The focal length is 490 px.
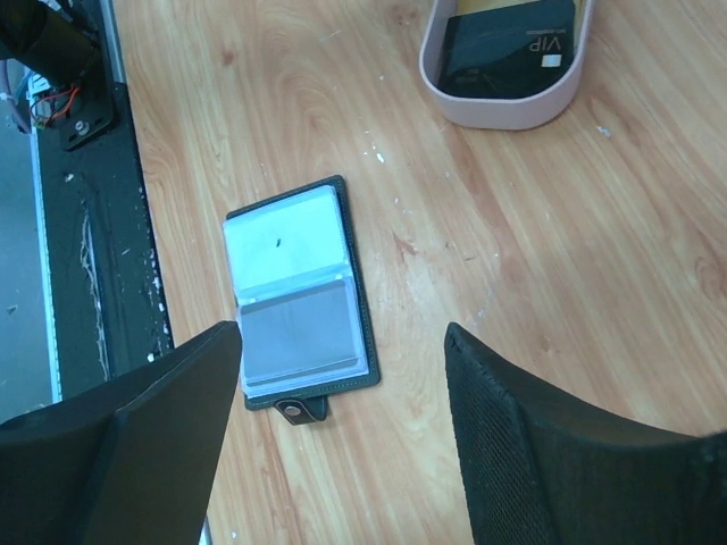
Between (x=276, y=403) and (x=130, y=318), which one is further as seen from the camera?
(x=130, y=318)

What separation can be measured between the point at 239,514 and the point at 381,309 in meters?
0.174

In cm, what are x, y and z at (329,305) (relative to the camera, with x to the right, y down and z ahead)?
(-2.4, 2.3, 34.1)

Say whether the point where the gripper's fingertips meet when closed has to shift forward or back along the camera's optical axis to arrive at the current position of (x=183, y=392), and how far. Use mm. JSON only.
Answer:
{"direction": "back", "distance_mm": 47}

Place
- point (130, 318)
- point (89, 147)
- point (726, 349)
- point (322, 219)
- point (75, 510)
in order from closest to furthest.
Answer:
point (75, 510), point (726, 349), point (322, 219), point (130, 318), point (89, 147)

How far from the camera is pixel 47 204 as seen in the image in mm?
485

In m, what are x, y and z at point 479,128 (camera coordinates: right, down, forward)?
(0.082, -0.102, 0.346)

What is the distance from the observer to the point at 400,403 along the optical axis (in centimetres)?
31.9

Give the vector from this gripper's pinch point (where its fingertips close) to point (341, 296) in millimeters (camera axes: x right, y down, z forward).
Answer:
(-8, -2, 190)

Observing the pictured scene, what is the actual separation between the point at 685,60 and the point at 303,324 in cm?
30.2

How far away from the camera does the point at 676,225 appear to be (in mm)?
288

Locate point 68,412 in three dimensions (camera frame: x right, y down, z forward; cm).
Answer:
(-4.8, 2.3, 7.9)

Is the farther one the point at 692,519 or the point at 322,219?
the point at 322,219

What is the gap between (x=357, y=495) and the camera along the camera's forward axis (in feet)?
1.029

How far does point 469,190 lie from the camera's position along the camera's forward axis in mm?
338

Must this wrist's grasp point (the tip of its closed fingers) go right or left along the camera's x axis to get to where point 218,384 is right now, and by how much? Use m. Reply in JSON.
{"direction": "left", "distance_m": 0.030}

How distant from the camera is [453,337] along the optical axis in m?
0.131

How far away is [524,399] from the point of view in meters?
0.087

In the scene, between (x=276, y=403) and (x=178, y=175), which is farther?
(x=178, y=175)

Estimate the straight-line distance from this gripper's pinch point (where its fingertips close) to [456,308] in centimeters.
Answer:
18.6

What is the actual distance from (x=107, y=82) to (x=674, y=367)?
0.545 metres

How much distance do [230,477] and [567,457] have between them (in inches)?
13.17

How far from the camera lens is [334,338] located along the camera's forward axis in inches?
13.13

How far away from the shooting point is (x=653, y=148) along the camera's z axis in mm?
303

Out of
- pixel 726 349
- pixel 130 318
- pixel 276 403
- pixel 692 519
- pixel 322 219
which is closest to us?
pixel 692 519

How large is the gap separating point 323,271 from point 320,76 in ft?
0.572
